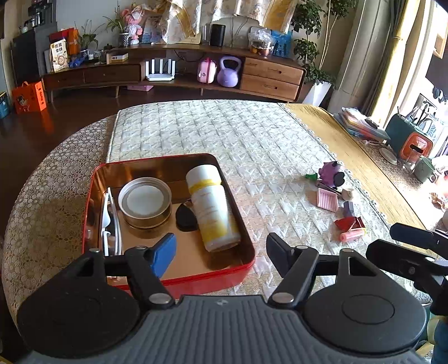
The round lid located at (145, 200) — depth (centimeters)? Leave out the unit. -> 27.2
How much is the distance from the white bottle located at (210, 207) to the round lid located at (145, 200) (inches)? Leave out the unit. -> 3.8
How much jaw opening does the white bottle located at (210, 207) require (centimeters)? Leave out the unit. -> 4.4
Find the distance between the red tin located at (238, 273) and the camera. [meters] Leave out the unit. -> 0.197
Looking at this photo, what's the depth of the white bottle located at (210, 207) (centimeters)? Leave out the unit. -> 24.2
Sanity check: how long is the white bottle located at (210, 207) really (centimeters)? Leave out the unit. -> 10.8
